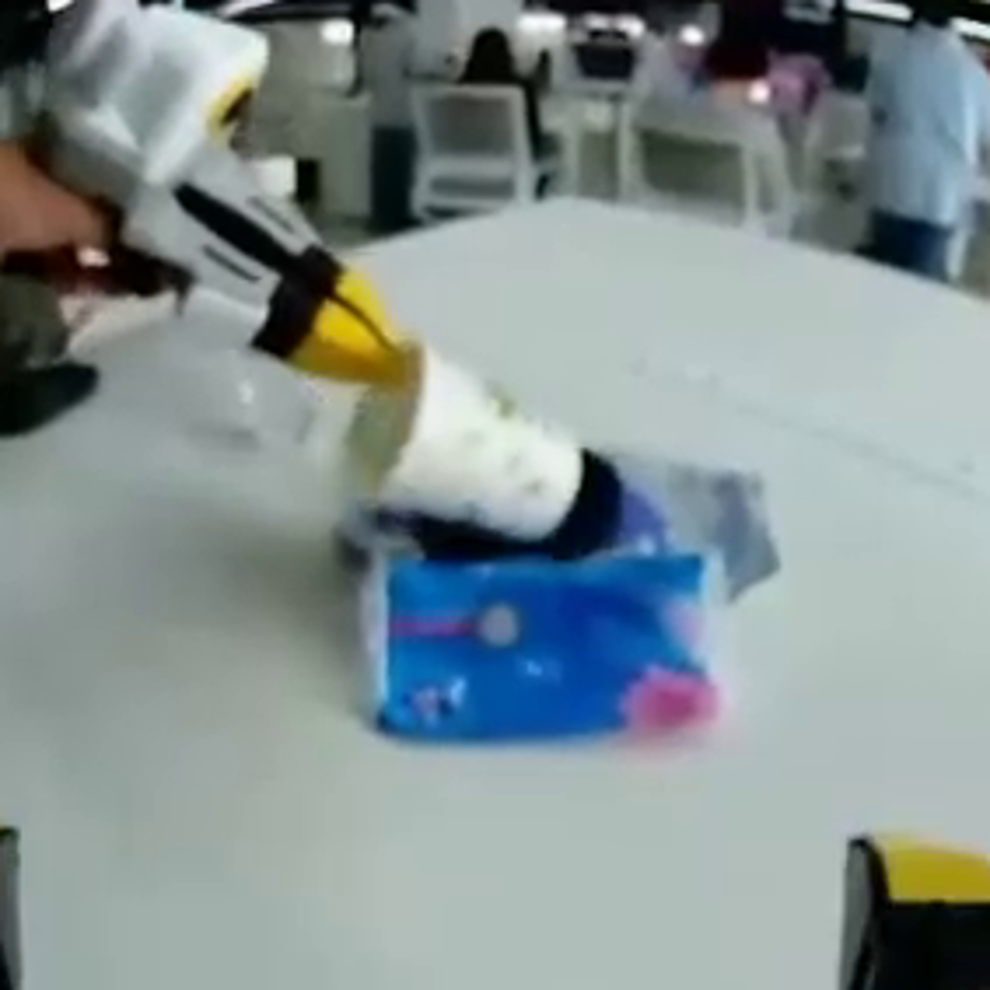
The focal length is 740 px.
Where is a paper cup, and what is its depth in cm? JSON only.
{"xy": [442, 449], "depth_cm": 27.9}
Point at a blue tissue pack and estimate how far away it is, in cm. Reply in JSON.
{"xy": [519, 645], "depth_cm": 29.1}
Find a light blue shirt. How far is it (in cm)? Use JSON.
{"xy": [932, 99], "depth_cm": 172.3}
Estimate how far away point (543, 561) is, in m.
0.33
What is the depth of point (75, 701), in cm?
29.2
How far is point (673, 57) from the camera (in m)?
2.78
